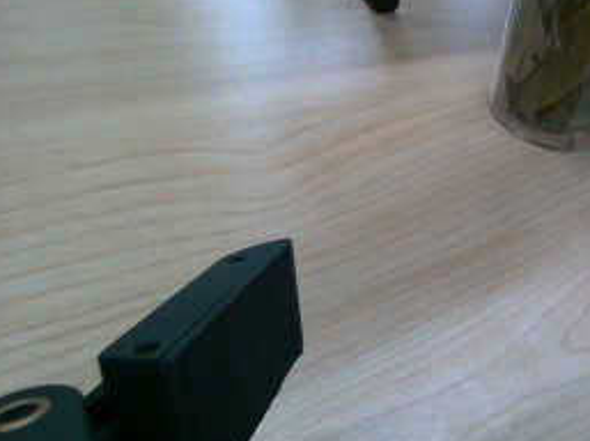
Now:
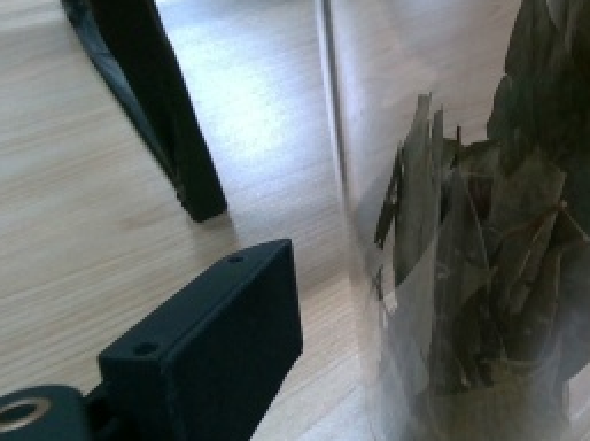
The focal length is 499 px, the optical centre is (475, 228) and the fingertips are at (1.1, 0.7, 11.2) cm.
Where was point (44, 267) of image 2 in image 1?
[284, 14]
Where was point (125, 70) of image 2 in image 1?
out of view
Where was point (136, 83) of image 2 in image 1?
out of view
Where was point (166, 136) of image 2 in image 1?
out of view
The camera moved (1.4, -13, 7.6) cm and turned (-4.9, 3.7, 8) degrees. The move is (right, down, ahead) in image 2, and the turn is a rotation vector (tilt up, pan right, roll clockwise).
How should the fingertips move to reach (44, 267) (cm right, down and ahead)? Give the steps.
Same point in image 1: (284, 14)
Lens distortion: small
With the camera's turn undone = (284, 14) rotated by (4.9, -3.7, -8) degrees = (204, -12)
Disparity in y = -12 − 267 = -279 px
Pixels from centre = -12 − 228 = -240 px
Depth = (focal length × move down − pixels from centre × move ahead) ÷ disparity = (499 × (-13) − (-240) × 7.6) ÷ (-279) = (-6487 − (-1824)) ÷ (-279) = -4663 ÷ (-279) = 16.7 cm
Right of the camera ≈ -14.6 cm
Down from the camera ≈ 1.3 cm
From the fingertips = (right, down, depth) − fingertips = (-14.6, 1.3, 16.7) − (1.1, 0.7, 11.2) = (-15.7, 0.6, 5.5) cm
If I closed now, would that point be between the fingertips? no
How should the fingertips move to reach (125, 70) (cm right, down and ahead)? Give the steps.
Same point in image 1: out of view, so can't triangulate
Depth ≈ 13.2 cm
Right of the camera = (x − centre x) × depth ÷ focal length = (125 − 475) × 13.2 ÷ 499 = -9.3 cm
Down from the camera = (y − centre y) × depth ÷ focal length = (70 − 228) × 13.2 ÷ 499 = -4.2 cm
From the fingertips = (right, down, depth) − fingertips = (-9.3, -4.2, 13.2) − (1.1, 0.7, 11.2) = (-10.4, -4.9, 2.0) cm
If I closed now, would that point be between the fingertips? no
